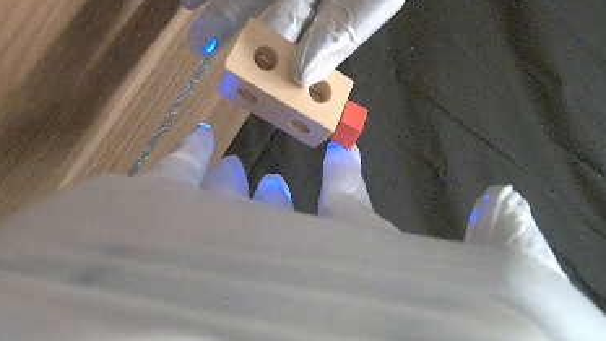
What distance is the screw at (346, 127) from the camera at?
18 centimeters
Give me the depth of the block at (291, 86).
18 centimeters
Compare the depth of the point at (34, 190) and the point at (566, 187); which is closer to the camera?
the point at (34, 190)
Which is farther away in this picture, the point at (405, 46) or the point at (353, 184)?
the point at (405, 46)
How far away does the point at (522, 98) sit from the point where this was shot?
65 centimeters
what depth is the point at (478, 150) at
64 centimeters
Let me check the distance from the screw at (346, 127) to the block at (291, 86).
3 centimeters
